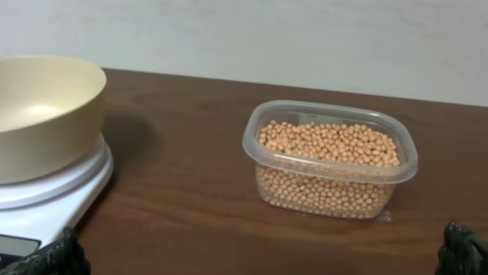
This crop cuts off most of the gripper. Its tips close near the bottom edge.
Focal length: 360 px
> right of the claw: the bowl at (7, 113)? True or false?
False
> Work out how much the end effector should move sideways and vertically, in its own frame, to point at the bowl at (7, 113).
10.7 inches to the left, 2.5 inches down
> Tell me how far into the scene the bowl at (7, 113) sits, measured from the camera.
Roughly 15.1 inches
